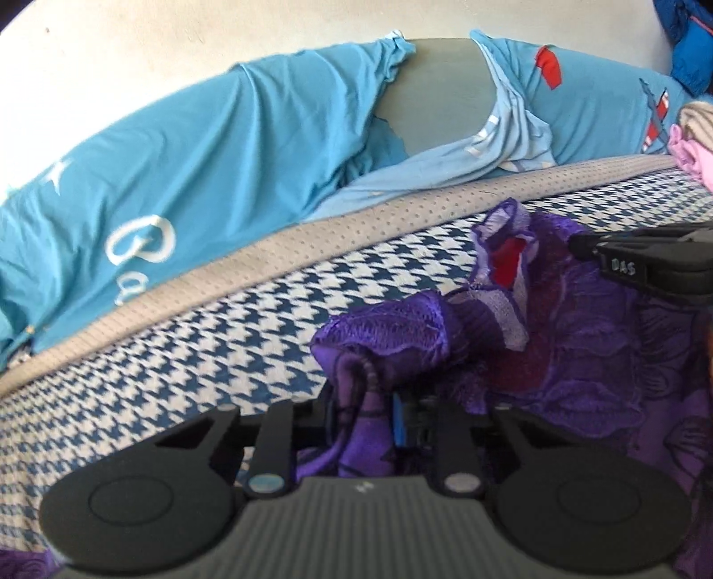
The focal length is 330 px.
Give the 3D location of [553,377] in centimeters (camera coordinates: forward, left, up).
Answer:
(14.7, -9.7, -3.6)

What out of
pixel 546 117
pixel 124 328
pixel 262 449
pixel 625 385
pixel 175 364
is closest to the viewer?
pixel 262 449

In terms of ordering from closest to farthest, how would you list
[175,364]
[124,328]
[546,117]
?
[175,364] < [124,328] < [546,117]

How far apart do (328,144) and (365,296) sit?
0.136m

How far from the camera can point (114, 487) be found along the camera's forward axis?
48 millimetres

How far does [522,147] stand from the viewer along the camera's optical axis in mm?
285

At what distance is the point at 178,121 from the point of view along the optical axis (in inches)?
8.56

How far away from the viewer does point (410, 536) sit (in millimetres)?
45

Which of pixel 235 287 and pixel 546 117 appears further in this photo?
pixel 546 117

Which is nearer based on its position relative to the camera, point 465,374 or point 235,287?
point 465,374

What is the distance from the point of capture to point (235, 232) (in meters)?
0.268

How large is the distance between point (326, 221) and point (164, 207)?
0.144 metres

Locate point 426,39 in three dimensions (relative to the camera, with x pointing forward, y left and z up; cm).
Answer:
(25.2, -6.4, 27.1)

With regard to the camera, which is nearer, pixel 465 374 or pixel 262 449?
pixel 262 449

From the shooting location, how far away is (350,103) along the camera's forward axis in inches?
9.46

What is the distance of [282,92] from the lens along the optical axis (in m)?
0.230

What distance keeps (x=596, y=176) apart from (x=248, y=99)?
0.386 meters

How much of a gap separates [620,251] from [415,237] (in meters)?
0.169

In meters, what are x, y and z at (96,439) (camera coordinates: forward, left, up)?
(0.172, 0.200, -0.100)

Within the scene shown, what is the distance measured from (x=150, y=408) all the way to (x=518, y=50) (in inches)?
19.34

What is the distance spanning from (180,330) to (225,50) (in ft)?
0.949

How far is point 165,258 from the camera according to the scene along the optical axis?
25.7 cm

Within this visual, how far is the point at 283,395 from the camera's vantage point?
0.603ft
